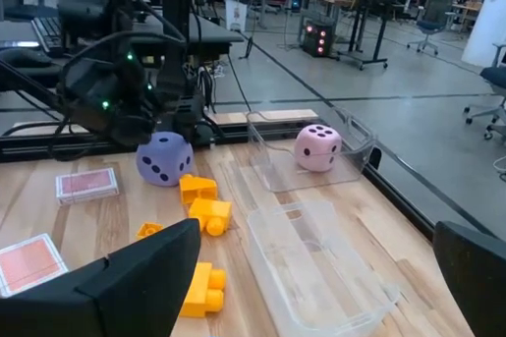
<question>Any idea how wide the purple die is? Answer in centimetres. Number only.</question>
<answer>10.5</answer>
<question>What's the camera's distance to the purple die? Answer in centimetres. Number only.</question>
<answer>58.2</answer>
